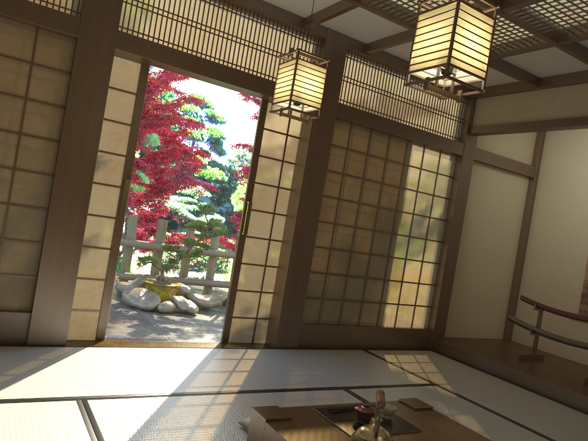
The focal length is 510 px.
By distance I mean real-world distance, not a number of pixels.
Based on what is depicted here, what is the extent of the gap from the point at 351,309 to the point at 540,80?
297 centimetres

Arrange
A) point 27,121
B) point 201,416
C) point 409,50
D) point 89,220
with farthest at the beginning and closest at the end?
point 409,50
point 89,220
point 27,121
point 201,416

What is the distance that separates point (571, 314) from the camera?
5.08 m

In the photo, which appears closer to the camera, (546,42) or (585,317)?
(546,42)

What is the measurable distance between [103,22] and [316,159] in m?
2.09

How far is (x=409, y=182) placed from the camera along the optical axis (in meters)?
5.49

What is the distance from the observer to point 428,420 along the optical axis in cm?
246

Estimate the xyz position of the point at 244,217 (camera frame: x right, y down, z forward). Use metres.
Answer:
(-0.45, -0.03, 4.63)

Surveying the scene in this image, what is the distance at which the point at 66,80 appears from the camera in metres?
3.69

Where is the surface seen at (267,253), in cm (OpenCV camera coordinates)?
(-25, 31, 479)

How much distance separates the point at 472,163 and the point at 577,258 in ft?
5.47

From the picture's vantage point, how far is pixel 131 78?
4029mm

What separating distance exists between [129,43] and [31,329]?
7.24 ft

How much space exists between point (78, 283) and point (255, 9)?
267cm

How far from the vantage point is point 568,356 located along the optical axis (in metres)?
5.86

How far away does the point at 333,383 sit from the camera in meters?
3.91

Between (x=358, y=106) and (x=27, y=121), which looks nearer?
(x=27, y=121)

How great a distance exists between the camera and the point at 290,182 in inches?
191

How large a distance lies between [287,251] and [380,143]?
153cm

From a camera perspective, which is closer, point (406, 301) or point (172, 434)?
point (172, 434)

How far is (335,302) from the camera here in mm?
5120

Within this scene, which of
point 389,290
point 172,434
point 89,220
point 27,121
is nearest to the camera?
point 172,434

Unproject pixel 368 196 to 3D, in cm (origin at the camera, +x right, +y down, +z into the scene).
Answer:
(76, -25, 522)
